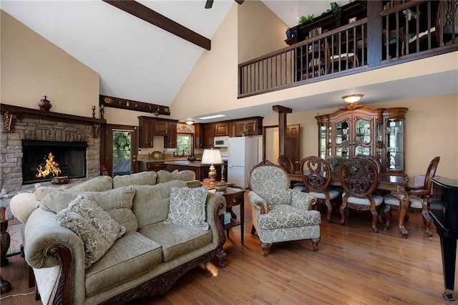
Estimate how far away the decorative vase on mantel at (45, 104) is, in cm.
428.1
